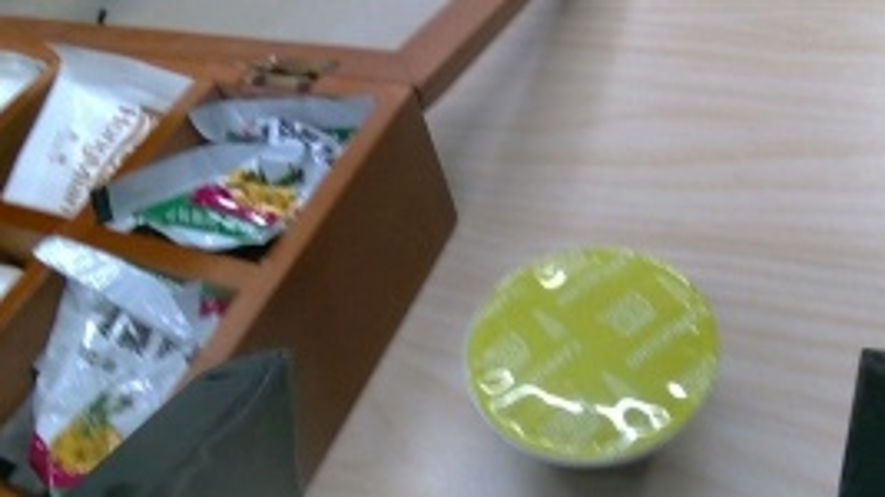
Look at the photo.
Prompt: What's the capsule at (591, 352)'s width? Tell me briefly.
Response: That'd be about 0.052 m.

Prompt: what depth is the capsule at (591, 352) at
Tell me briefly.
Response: It's 0.149 m away.

